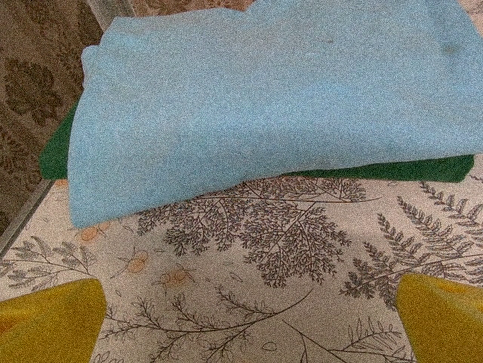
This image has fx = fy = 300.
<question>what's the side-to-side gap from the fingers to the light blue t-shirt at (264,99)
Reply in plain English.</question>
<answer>The side offset from the fingertips to the light blue t-shirt at (264,99) works out to 0.9 cm to the right.</answer>
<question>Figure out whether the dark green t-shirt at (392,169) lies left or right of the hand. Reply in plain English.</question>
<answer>The side of the gripper that the dark green t-shirt at (392,169) is on is the right.</answer>
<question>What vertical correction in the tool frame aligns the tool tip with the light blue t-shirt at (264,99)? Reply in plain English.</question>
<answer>In the end effector frame, the vertical misalignment between the approach axis and the light blue t-shirt at (264,99) is 4.3 cm up.</answer>
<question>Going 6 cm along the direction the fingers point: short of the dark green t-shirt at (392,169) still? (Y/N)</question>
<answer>Y</answer>
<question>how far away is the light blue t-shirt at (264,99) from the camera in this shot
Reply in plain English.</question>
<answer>In this image, the depth of the light blue t-shirt at (264,99) is roughly 15.6 cm.</answer>
